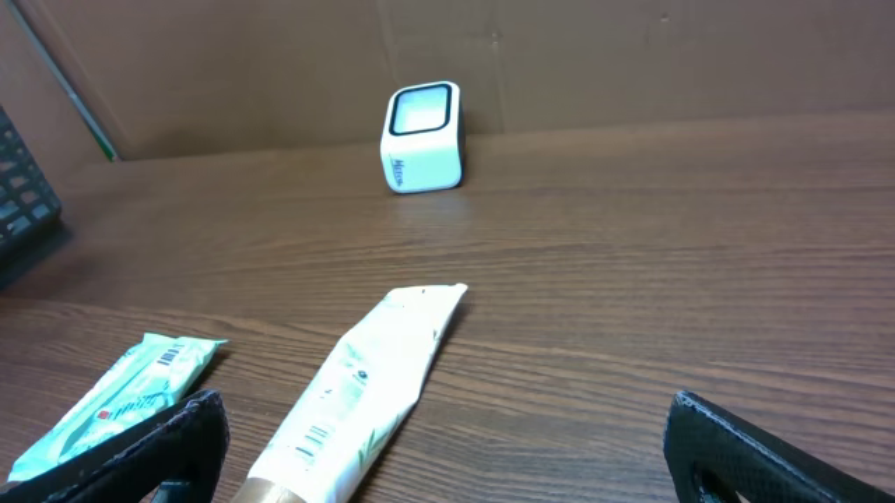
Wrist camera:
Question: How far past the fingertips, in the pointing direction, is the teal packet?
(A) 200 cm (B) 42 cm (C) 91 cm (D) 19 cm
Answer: D

